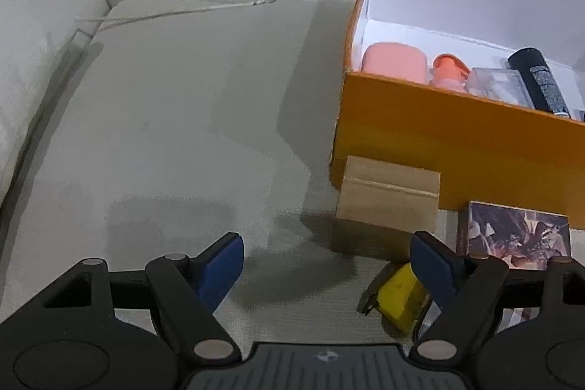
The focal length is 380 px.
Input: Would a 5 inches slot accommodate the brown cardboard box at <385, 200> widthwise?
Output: Yes.
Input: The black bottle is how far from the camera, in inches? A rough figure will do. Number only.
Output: 13
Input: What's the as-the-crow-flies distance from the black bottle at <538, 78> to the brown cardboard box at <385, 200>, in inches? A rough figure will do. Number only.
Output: 9
